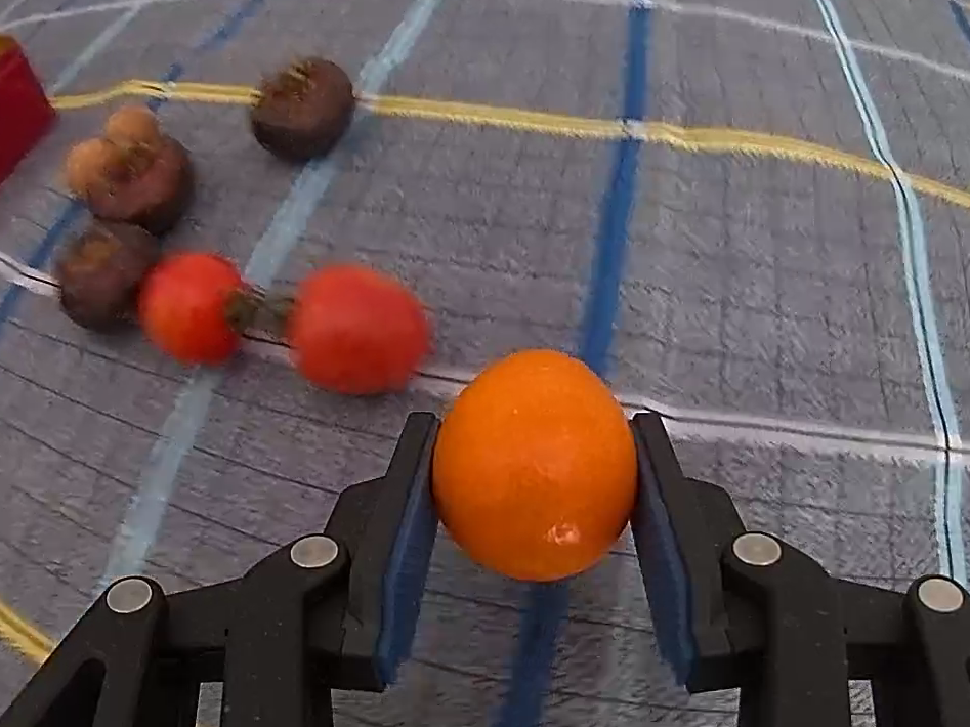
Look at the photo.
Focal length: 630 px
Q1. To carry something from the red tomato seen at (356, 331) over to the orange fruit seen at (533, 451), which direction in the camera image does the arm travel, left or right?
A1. right

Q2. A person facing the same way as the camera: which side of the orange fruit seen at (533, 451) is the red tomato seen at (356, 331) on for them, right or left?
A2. left

